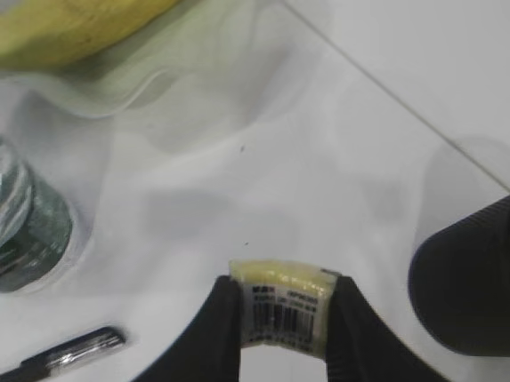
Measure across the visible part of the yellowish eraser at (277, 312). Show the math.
True size ≈ 2.3 cm
Edge pixels: (272, 345), (285, 261)
Apparent size = √((285 − 272)² + (345 − 261)²) = 85 px
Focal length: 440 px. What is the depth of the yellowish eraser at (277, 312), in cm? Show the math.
Depth = focal length × true size / apparent size = 440 × 2.3 / 85 = 11.9 cm
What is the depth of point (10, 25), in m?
0.24
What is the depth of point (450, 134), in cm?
31.6
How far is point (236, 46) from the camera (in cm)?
31.2
